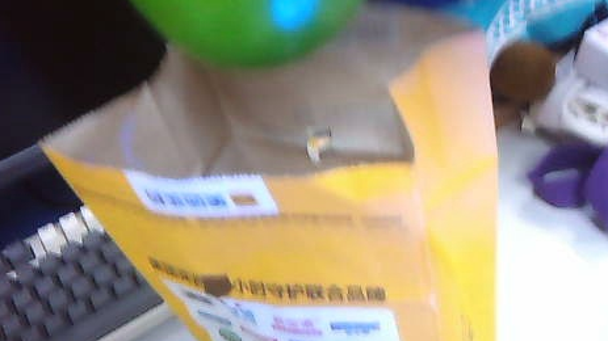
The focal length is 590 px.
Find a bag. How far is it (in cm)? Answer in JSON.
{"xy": [305, 205], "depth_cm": 20.1}
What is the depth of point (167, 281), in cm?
28.5
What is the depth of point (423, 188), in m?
0.216
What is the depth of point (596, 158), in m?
0.512
